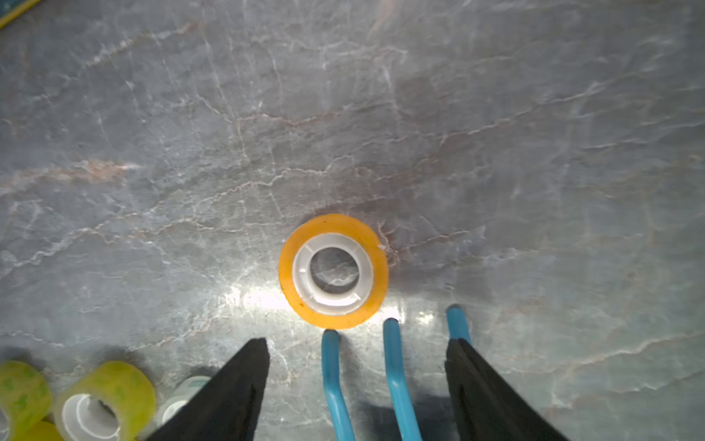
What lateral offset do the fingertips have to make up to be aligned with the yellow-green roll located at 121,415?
5.0 in left

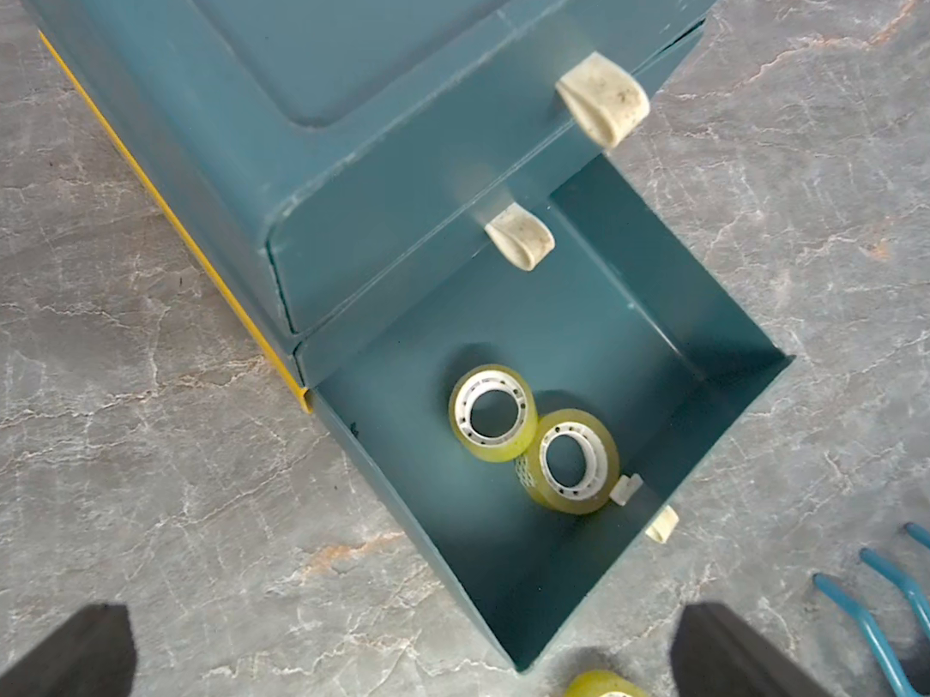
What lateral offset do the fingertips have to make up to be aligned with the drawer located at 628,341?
5.3 in right

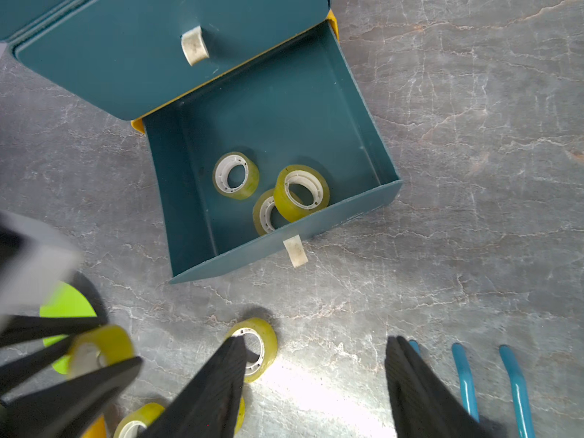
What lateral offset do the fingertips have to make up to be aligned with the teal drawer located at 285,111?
1.2 in left

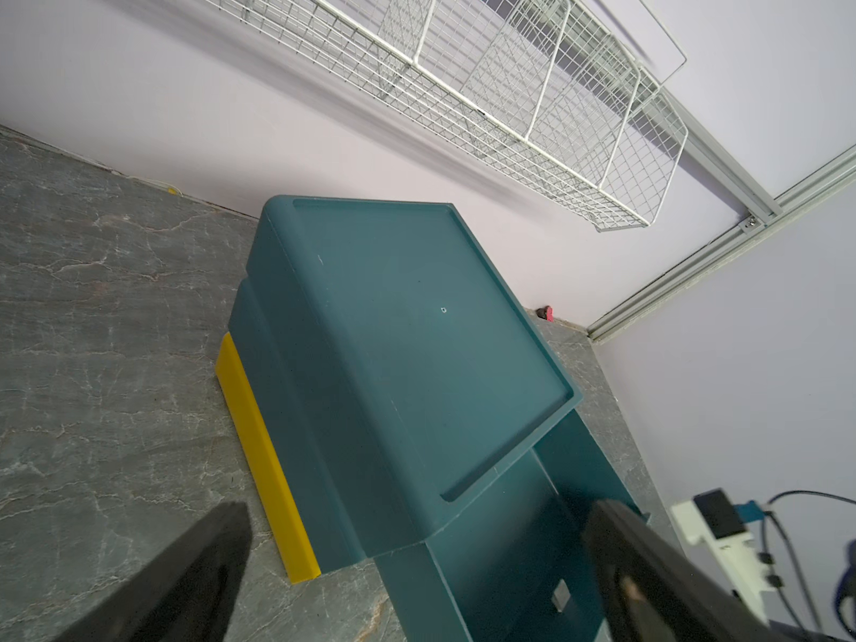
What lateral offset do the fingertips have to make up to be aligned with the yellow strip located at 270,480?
4.6 in left

